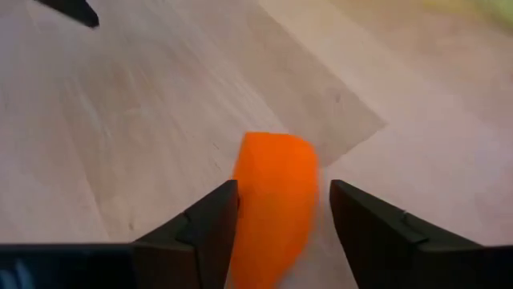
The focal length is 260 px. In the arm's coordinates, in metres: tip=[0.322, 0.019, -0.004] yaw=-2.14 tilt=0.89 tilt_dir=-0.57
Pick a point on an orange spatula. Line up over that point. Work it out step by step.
Orange spatula: pixel (276, 193)
Where the gripper would land: (282, 193)
Offset right in the image ≈ -0.002 m
Offset up in the image ≈ 0.000 m
Image right, in the arm's axes = (cos(yaw), sin(yaw)) = (cos(-2.14), sin(-2.14)) = (-0.539, -0.842)
Image up, in the arm's axes = (-sin(yaw), cos(yaw)) = (0.842, -0.539)
Move = offset right × image right + offset up × image up = -0.002 × (-0.539, -0.842) + 0.000 × (0.842, -0.539) = (0.001, 0.002) m
New position = tip + move = (0.322, 0.019) + (0.001, 0.002) = (0.323, 0.021) m
Length of the move = √(0.001² + 0.002²) = 0.002 m
Lined up already (within 0.02 m)? 0.002 < 0.02, so yes
